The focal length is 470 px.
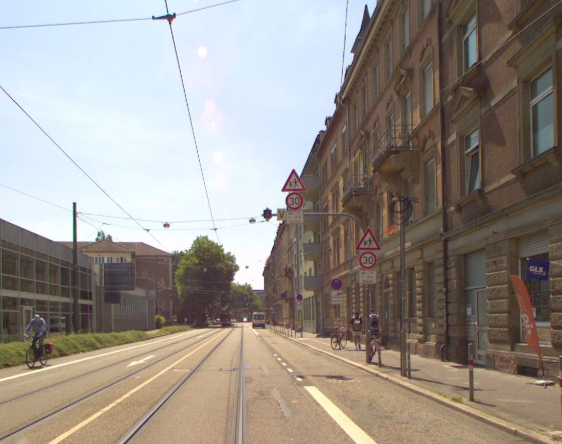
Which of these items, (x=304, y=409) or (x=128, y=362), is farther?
(x=128, y=362)

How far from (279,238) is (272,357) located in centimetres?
6042

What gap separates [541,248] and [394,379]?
4.42 m

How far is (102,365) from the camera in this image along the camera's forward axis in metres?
15.2

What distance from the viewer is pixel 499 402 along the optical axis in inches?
319

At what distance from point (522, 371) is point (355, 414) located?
6.19 metres

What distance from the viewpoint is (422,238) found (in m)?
17.9

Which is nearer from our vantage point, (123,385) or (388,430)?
(388,430)

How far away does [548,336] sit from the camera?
11.1 metres

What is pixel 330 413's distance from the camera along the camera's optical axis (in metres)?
7.45

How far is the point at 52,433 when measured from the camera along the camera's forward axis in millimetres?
5739

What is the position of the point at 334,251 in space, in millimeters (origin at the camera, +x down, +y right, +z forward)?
(2251, 3709, 34987)

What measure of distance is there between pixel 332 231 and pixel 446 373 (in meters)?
22.3

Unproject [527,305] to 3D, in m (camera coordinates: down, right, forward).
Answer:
(2.09, 6.01, 12.10)

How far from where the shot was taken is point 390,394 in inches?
379

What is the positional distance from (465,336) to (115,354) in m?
14.9

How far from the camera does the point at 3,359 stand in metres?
15.0

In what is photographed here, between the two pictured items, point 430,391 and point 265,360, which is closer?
point 430,391

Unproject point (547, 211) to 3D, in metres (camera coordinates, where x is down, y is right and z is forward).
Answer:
(-0.11, 5.70, 11.08)

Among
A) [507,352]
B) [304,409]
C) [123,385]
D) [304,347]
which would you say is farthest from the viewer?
[304,347]

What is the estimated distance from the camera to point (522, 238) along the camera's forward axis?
12.3m

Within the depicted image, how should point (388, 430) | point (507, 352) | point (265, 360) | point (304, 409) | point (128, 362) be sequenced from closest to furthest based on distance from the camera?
1. point (388, 430)
2. point (304, 409)
3. point (507, 352)
4. point (128, 362)
5. point (265, 360)

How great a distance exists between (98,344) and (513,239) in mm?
21008
